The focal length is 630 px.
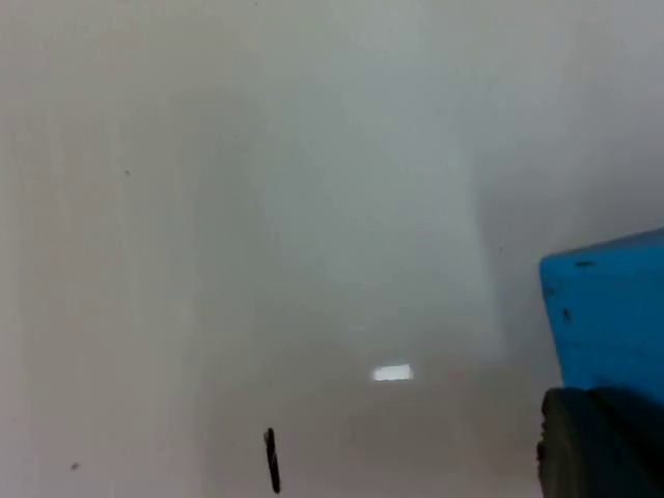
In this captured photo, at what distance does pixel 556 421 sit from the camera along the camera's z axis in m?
0.109

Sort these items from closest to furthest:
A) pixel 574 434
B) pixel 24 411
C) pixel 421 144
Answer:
pixel 574 434 → pixel 24 411 → pixel 421 144

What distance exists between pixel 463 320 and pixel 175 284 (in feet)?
0.199

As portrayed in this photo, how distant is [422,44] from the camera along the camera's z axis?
0.142 meters

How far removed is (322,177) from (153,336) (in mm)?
47

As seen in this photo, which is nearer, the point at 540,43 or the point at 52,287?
the point at 52,287

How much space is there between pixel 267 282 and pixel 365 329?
0.90 inches

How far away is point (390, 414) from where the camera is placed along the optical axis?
132 millimetres

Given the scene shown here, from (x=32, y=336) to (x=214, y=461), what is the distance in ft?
0.136

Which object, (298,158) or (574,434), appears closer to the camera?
(574,434)

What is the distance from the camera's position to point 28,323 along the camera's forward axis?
0.120 meters

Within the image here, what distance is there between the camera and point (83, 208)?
0.124 m

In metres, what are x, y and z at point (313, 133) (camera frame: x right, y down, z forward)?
(-0.005, -0.027, 0.135)

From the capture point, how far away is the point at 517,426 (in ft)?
0.449

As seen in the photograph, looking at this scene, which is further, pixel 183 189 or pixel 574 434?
pixel 183 189

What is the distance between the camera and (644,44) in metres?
0.153

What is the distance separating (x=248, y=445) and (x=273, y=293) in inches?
1.20

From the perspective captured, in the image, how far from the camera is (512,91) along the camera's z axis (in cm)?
14.5

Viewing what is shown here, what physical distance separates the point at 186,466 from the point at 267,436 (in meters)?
0.016

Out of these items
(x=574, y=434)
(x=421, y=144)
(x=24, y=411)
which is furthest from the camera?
(x=421, y=144)

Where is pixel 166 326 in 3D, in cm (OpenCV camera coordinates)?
(-3.3, 1.3, 12.5)

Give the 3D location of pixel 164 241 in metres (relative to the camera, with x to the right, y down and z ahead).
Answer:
(-0.034, -0.004, 0.127)

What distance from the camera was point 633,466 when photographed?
8.8cm
